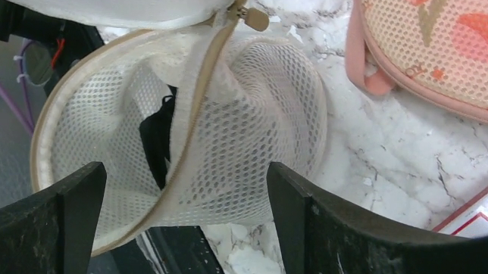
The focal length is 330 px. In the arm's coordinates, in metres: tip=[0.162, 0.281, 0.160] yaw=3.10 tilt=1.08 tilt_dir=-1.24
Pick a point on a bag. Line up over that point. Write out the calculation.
Bag: at (434, 23)
Spot straight below the gripper: (184, 167)
Offset right in the image ≈ 0.102 m
Offset up in the image ≈ 0.079 m
Image right, in the arm's axes = (cos(yaw), sin(yaw)) = (cos(3.10), sin(3.10)) = (-0.999, 0.042)
Image up, in the arm's axes = (-sin(yaw), cos(yaw)) = (-0.042, -0.999)
Move = offset right · image right + offset up · image up = 0.102 · (-0.999, 0.042) + 0.079 · (-0.042, -0.999) = (-0.105, -0.075) m
Goal = tip + move = (0.162, 0.281) + (-0.105, -0.075) = (0.057, 0.206) m
Distance to move = √((-0.105)² + (-0.075)²) = 0.129 m
Lined up before the move (within 0.02 m)? 0.129 ≥ 0.02, so no
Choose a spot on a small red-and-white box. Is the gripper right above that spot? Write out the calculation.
Small red-and-white box: at (486, 216)
Spot straight below the gripper: (184, 167)
Offset right in the image ≈ 0.122 m
Offset up in the image ≈ -0.031 m
Image right, in the arm's axes = (cos(yaw), sin(yaw)) = (cos(3.10), sin(3.10)) = (-0.999, 0.042)
Image up, in the arm's axes = (-sin(yaw), cos(yaw)) = (-0.042, -0.999)
Move = offset right · image right + offset up · image up = 0.122 · (-0.999, 0.042) + (-0.031) · (-0.042, -0.999) = (-0.121, 0.036) m
Goal = tip + move = (0.162, 0.281) + (-0.121, 0.036) = (0.041, 0.317) m
Distance to move = √((-0.121)² + 0.036²) = 0.126 m
Lined up (within 0.02 m)? 0.126 ≥ 0.02, so no
